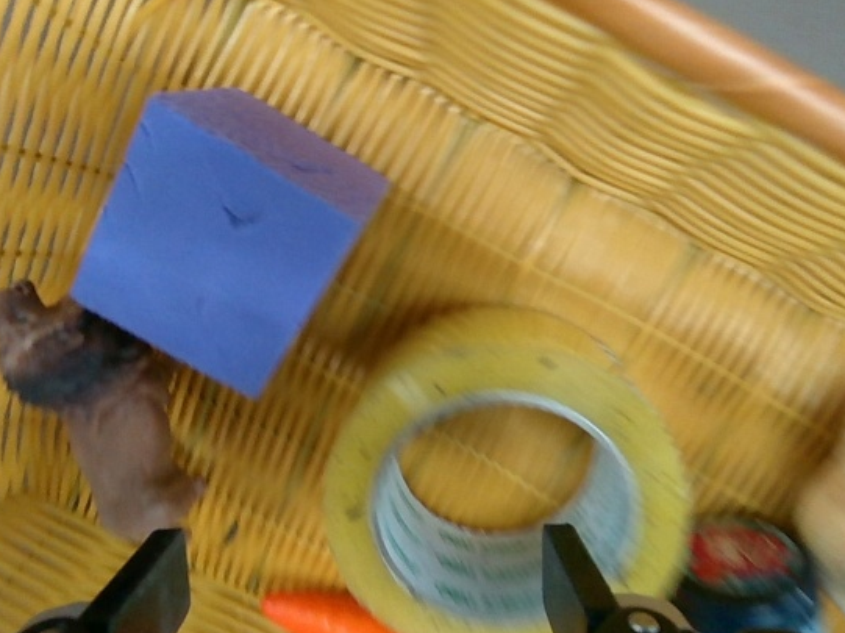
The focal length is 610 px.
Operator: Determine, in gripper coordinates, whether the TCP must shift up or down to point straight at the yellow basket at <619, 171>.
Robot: up
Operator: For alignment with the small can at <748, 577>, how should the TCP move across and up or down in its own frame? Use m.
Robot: 0.123 m right, 0.029 m down
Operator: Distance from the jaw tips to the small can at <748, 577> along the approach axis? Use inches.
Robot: 1.1 in
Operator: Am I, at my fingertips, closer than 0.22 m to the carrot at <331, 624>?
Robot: yes
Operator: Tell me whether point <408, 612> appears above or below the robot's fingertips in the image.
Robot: below
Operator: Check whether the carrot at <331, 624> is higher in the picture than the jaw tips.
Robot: no
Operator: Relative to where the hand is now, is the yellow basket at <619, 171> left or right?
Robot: right
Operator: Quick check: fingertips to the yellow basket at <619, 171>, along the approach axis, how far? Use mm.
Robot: 25 mm
